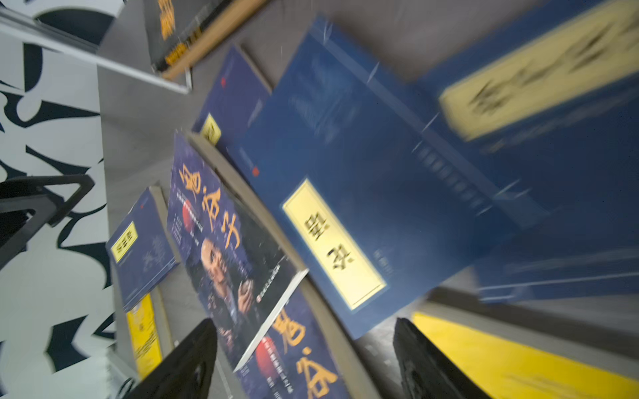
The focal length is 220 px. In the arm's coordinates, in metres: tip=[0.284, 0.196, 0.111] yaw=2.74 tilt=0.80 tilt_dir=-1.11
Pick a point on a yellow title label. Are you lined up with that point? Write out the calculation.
Yellow title label: pixel (358, 281)
Where the gripper would land, going straight down: (368, 283)
Error right in the image ≈ -0.008 m
Error up in the image ≈ 0.000 m
Image right, in the arm's axes = (cos(yaw), sin(yaw)) = (cos(2.74), sin(2.74)) = (-0.920, 0.391)
Image up, in the arm's axes = (-sin(yaw), cos(yaw)) = (-0.391, -0.920)
Move = error right × image right + error up × image up = -0.008 × (-0.920, 0.391) + 0.000 × (-0.391, -0.920) = (0.007, -0.003) m
New position = tip + move = (0.284, 0.196) + (0.007, -0.003) = (0.291, 0.193) m
Distance to move = √(0.007² + (-0.003)²) = 0.008 m
Lined up (within 0.02 m)? 0.008 < 0.02, so yes
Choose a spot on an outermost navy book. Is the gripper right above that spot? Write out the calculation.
Outermost navy book: pixel (243, 273)
Where the gripper would land, going straight down: (368, 283)
Error right in the image ≈ -0.123 m
Error up in the image ≈ -0.011 m (as if seen from straight overhead; perspective puts the point's pixel above the landing spot)
Image right, in the arm's axes = (cos(yaw), sin(yaw)) = (cos(2.74), sin(2.74)) = (-0.920, 0.391)
Image up, in the arm's axes = (-sin(yaw), cos(yaw)) = (-0.391, -0.920)
Move = error right × image right + error up × image up = -0.123 × (-0.920, 0.391) + (-0.011) × (-0.391, -0.920) = (0.117, -0.038) m
New position = tip + move = (0.284, 0.196) + (0.117, -0.038) = (0.401, 0.158) m
Distance to move = √(0.117² + (-0.038)²) = 0.123 m
Lined up (within 0.02 m)? 0.123 ≥ 0.02, so no
